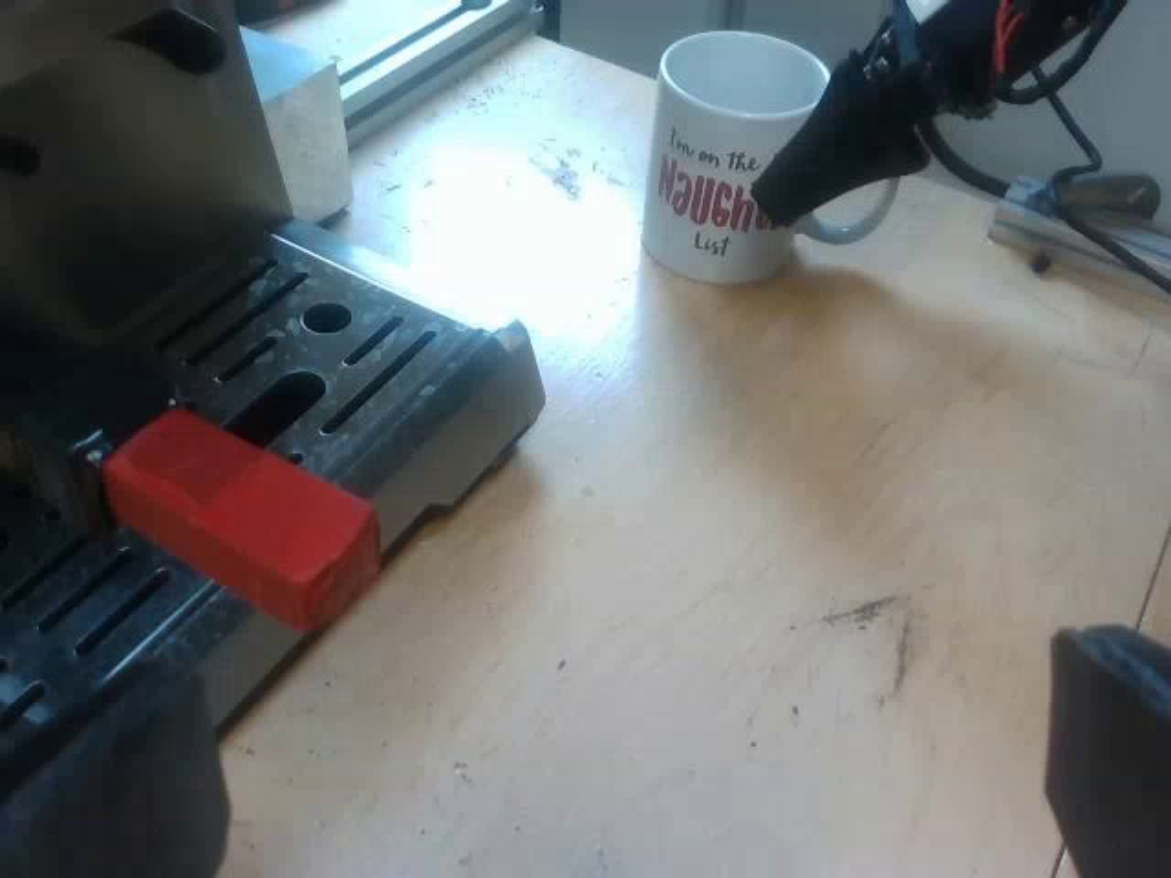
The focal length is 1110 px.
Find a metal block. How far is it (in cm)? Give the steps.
Position in the image: (302, 119)
Opposite edges: (286, 41), (334, 217)
Size in pixels = √((334 - 286)² + (217 - 41)²) = 182 px
Actual size ≈ 8.4 cm
Distance = focal length · actual size / size in pixels = 1110 · 8.4 / 182 = 51.2 cm
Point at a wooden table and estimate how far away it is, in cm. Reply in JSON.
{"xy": [732, 549], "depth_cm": 43.7}
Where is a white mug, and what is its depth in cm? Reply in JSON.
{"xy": [729, 161], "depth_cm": 50.9}
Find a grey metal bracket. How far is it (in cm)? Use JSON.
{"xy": [1032, 227], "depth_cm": 58.6}
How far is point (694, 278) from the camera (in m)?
0.554
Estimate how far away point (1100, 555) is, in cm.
45.1
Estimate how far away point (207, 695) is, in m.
0.337
